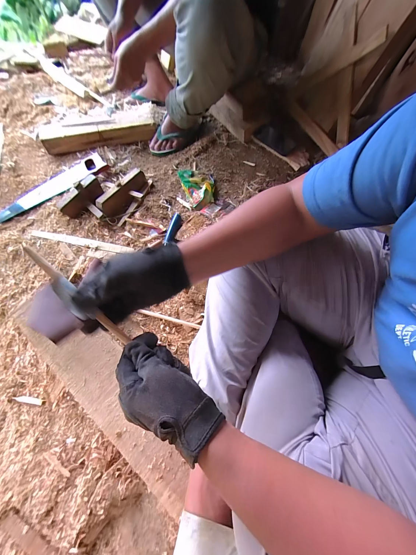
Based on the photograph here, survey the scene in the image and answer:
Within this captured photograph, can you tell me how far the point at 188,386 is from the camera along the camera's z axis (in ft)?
0.780

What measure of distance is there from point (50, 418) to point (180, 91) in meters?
0.910

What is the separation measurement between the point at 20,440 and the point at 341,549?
623mm

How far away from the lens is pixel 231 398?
37.6cm

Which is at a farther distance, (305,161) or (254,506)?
(305,161)

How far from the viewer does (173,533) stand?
1.350 feet

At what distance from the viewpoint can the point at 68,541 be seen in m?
0.402

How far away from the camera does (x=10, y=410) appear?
0.499 meters

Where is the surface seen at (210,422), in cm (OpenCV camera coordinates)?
(0.3, 15.4, 22.7)

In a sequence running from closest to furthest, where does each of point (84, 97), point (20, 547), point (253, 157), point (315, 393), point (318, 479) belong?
point (318, 479) < point (315, 393) < point (20, 547) < point (253, 157) < point (84, 97)

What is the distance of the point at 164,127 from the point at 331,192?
0.752 meters

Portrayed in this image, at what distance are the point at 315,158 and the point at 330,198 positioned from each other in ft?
1.981

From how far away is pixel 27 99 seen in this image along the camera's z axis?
960mm

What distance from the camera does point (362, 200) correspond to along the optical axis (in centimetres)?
26.0

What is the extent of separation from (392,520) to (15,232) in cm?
96.6

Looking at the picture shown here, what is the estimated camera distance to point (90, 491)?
16.80 inches

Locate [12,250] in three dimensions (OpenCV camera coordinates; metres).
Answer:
(-0.575, -0.080, 0.629)

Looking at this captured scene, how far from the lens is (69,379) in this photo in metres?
0.456

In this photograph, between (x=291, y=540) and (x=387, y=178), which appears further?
(x=387, y=178)

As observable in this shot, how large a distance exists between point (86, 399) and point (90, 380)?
0.035 metres

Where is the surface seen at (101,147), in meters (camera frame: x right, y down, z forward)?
(-0.395, -0.481, 0.795)

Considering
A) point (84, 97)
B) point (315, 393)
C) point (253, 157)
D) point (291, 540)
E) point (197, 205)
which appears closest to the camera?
point (291, 540)

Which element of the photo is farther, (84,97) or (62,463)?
(84,97)
